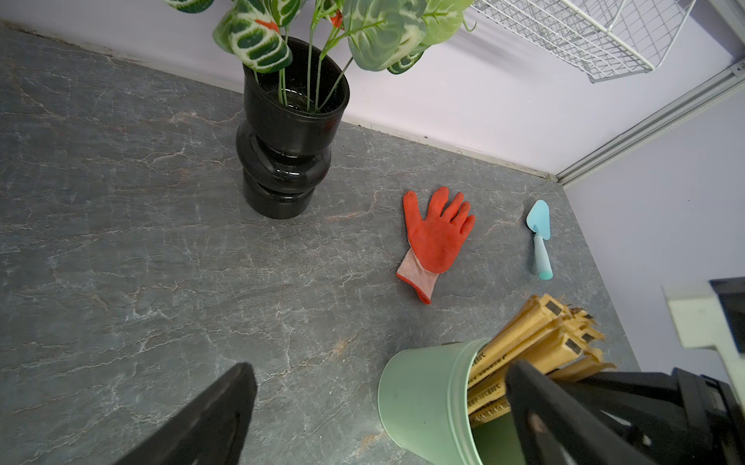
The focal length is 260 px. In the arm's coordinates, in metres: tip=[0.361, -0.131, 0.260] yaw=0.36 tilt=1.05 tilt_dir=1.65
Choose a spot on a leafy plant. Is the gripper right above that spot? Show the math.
Leafy plant: at (380, 33)
Going straight down, the gripper lands at: (281, 384)
Gap right in the picture: about -0.001 m
Gap up in the picture: about 0.200 m
Picture right, in the arm's axes = (cos(yaw), sin(yaw)) = (cos(0.36), sin(0.36)) = (0.936, 0.352)
Picture up, in the arm's axes = (-sin(yaw), cos(yaw)) = (-0.352, 0.936)
Move = gap right * picture right + gap up * picture up = -0.001 * (0.936, 0.352) + 0.200 * (-0.352, 0.936) = (-0.071, 0.187) m
Target = tip + move = (0.361, -0.131) + (-0.071, 0.187) = (0.290, 0.056) m
Distance to move = sqrt((-0.071)^2 + 0.187^2) = 0.200 m
Lined up (within 0.02 m)? 0.200 >= 0.02, so no
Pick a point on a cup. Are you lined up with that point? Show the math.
Cup: at (423, 398)
Going straight down, the gripper lands at: (281, 384)
Gap right in the picture: about 0.114 m
Gap up in the picture: about -0.012 m
Picture right, in the arm's axes = (cos(yaw), sin(yaw)) = (cos(0.36), sin(0.36)) = (0.936, 0.352)
Picture up, in the arm's axes = (-sin(yaw), cos(yaw)) = (-0.352, 0.936)
Move = gap right * picture right + gap up * picture up = 0.114 * (0.936, 0.352) + (-0.012) * (-0.352, 0.936) = (0.111, 0.029) m
Target = tip + move = (0.361, -0.131) + (0.111, 0.029) = (0.472, -0.102) m
Distance to move = sqrt(0.111^2 + 0.029^2) = 0.115 m
Lined up (within 0.02 m)? 0.115 >= 0.02, so no
